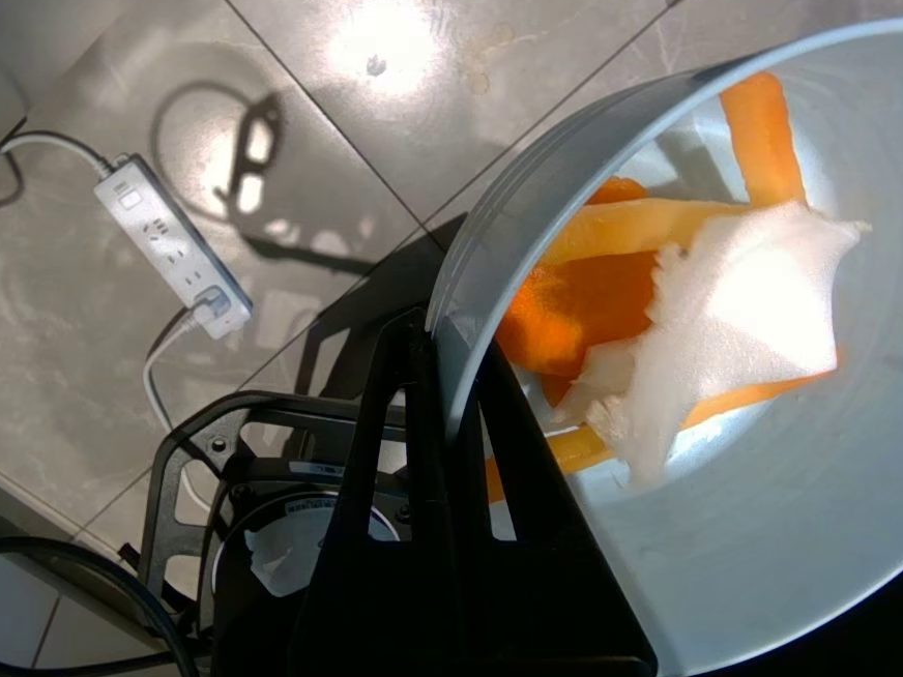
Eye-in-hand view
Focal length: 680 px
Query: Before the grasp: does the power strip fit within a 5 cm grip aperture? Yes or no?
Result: No.
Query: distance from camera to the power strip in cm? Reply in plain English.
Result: Close to 71.1 cm.
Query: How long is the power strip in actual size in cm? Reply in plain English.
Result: Around 21.0 cm long.
